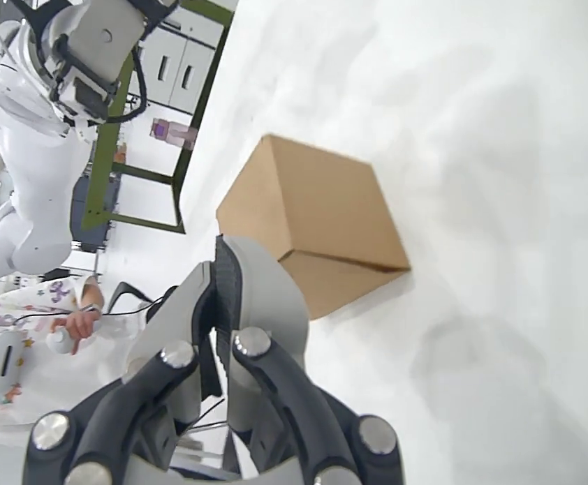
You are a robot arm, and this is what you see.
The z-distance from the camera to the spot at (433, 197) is 192 mm.
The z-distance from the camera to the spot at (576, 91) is 141 mm.
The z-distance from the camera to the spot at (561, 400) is 131 mm.
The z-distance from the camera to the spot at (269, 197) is 183 mm.
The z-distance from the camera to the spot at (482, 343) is 159 mm.
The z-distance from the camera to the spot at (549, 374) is 136 mm.
